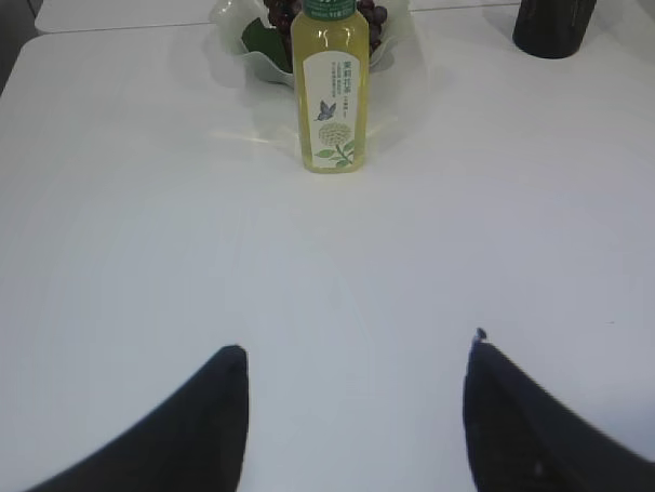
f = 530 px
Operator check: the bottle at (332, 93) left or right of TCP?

I'd say left.

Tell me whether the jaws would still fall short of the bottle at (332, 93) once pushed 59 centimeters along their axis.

nope

